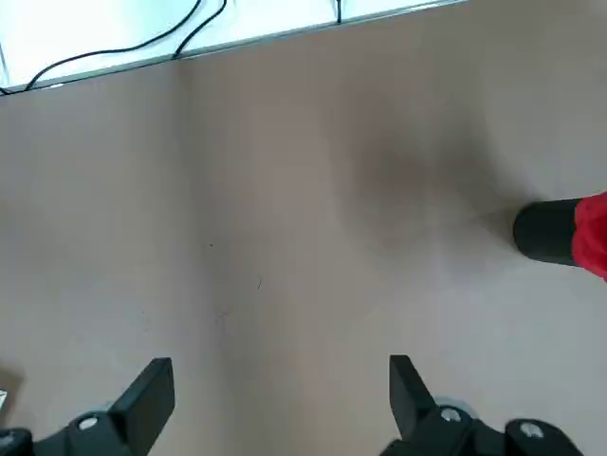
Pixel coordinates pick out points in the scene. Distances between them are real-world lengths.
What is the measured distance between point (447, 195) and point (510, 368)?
29.7 cm

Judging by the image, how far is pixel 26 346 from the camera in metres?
0.588

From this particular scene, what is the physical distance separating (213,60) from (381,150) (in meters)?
0.304

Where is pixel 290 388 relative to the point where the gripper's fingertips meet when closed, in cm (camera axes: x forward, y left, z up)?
(43.3, 1.4, -20.0)

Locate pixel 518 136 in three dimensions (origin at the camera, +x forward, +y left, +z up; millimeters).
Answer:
(583, -342, 149)

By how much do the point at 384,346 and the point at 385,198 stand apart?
23.7 centimetres

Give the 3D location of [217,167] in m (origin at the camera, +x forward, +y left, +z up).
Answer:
(0.585, 0.139, 0.099)

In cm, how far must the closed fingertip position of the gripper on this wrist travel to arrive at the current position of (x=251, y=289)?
44.0

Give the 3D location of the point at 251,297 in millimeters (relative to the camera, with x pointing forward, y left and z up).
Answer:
(587, 85, -109)

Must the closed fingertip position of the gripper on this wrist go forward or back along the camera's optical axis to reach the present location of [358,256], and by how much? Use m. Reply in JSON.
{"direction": "forward", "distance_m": 0.431}

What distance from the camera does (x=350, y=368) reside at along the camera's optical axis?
58.8 centimetres

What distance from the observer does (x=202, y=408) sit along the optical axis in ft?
1.931

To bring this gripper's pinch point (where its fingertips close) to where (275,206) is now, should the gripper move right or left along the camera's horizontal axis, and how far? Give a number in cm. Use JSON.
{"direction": "left", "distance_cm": 3.8}

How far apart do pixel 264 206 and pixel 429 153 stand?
10.88 inches

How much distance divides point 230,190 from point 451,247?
1.195 feet

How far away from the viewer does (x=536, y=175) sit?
22.99 inches

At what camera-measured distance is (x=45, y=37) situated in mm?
594

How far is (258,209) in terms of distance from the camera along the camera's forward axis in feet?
1.922

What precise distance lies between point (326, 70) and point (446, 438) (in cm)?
58.1

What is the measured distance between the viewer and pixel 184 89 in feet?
1.917

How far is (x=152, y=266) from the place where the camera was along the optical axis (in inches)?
23.12

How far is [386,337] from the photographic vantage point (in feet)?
1.926
